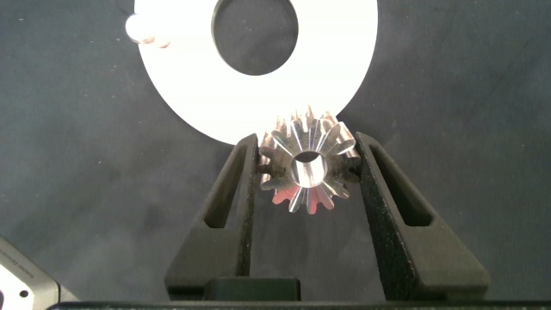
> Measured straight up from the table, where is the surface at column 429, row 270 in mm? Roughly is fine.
121 mm.
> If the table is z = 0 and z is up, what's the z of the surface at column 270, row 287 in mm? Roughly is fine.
129 mm.
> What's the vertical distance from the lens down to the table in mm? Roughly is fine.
177 mm.
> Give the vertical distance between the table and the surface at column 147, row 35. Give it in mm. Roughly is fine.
32 mm.
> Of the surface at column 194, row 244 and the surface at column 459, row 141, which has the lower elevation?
The surface at column 459, row 141.
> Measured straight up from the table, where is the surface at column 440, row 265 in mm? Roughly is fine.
119 mm.
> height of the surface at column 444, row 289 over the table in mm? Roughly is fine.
124 mm.
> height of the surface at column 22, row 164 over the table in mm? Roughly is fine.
0 mm.
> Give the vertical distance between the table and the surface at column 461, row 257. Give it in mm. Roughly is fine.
117 mm.
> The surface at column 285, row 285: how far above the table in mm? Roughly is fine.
129 mm.
